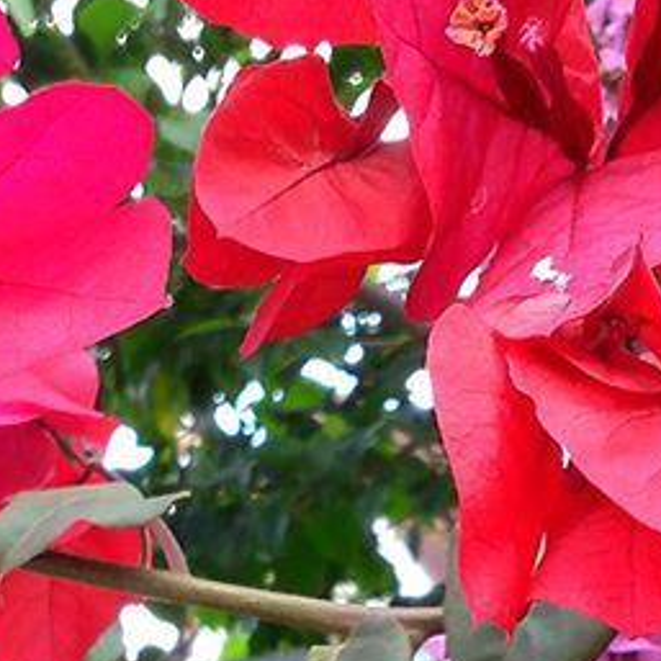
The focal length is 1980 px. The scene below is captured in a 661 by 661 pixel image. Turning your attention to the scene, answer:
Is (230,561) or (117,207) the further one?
(230,561)

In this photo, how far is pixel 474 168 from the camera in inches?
12.8

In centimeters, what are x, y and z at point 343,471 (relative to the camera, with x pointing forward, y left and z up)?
(107, -1, -8)

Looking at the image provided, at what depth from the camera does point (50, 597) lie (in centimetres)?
57

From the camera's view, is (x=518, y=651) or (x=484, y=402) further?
(x=518, y=651)

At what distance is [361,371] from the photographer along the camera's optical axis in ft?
3.69

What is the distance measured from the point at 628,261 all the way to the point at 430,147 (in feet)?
0.14

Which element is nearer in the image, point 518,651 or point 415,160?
point 415,160

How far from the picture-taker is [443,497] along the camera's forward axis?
1112mm

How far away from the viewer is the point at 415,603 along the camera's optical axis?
1.06 m

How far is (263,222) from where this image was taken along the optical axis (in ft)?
1.08

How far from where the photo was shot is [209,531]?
109 cm

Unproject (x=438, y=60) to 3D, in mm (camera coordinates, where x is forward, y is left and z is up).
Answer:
(320, -17, 43)

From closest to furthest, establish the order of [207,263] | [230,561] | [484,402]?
[484,402]
[207,263]
[230,561]

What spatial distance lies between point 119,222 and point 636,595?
0.41ft

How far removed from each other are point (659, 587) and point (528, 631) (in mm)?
132

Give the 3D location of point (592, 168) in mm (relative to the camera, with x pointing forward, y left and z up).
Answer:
(332, -43, 27)

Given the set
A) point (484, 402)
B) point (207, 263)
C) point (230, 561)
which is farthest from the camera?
point (230, 561)

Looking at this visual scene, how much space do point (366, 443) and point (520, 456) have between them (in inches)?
30.2

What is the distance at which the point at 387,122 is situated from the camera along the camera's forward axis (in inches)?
14.0

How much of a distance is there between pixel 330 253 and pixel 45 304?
6 cm

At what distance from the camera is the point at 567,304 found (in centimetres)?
30

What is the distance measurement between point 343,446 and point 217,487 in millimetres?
84
